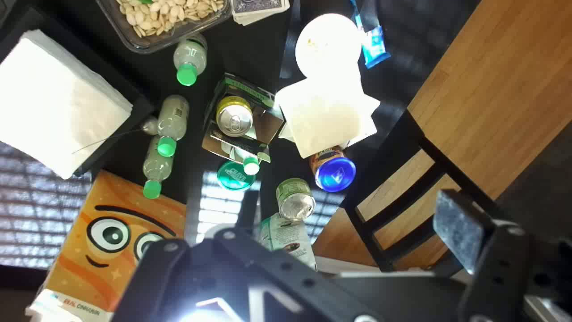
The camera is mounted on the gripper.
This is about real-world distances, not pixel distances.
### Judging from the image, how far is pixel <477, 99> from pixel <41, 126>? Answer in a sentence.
That's roughly 1883mm.

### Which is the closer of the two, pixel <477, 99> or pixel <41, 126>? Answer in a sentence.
Pixel <41, 126> is closer.

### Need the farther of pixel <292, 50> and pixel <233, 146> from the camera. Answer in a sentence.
The more distant is pixel <292, 50>.

